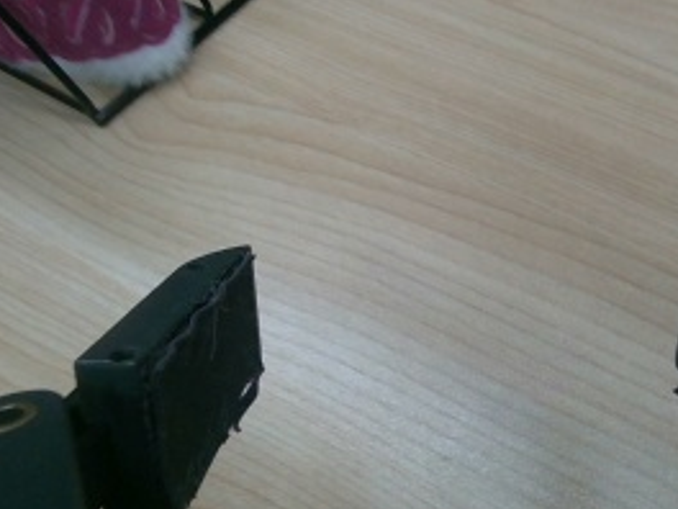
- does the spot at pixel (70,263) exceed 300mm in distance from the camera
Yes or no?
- no
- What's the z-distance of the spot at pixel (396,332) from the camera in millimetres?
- About 161mm.
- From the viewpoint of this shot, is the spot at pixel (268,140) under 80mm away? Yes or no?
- no
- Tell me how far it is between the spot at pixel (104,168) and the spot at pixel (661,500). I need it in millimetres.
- About 200mm.
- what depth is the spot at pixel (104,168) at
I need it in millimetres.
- It's 207mm away.
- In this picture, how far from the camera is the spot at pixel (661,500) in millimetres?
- Close to 129mm.
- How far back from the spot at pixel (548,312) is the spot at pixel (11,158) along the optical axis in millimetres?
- 58mm more distance.
